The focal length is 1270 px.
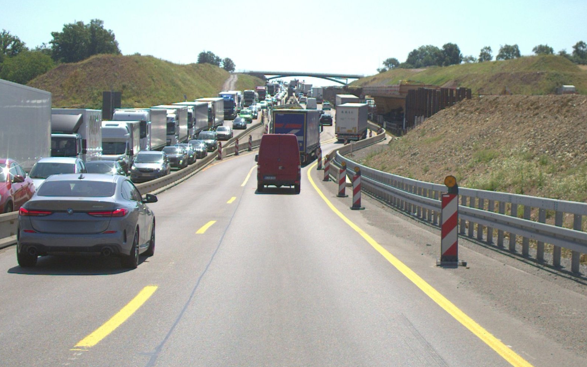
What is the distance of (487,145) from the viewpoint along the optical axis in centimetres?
6977

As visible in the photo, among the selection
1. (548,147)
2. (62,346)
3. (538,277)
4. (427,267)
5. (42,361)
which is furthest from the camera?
(548,147)

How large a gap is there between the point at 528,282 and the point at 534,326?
214 inches

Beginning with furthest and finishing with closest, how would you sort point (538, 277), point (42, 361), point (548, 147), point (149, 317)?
1. point (548, 147)
2. point (538, 277)
3. point (149, 317)
4. point (42, 361)

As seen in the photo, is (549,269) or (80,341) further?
(549,269)

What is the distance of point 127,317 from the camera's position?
517 inches

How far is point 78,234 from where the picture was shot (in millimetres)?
17643

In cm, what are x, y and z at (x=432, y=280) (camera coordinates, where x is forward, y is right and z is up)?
(1830, 200, -139)

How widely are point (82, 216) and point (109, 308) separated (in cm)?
389

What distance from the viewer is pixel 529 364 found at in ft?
34.2

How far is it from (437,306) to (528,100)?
211ft

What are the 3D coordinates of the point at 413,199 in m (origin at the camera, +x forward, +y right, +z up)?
(47.39, 4.49, -0.59)

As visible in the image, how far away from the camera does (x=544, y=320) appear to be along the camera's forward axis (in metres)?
13.7

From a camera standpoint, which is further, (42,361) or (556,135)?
(556,135)

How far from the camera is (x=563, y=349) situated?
11.4m

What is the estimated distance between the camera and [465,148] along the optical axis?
74322mm

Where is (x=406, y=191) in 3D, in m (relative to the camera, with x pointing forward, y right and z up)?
(46.42, 4.13, -0.29)

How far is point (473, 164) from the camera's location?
218 feet

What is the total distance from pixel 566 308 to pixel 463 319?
208cm

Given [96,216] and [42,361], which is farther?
[96,216]

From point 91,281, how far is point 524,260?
9116mm

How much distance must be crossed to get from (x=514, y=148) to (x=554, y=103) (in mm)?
8045

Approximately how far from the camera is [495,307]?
586 inches
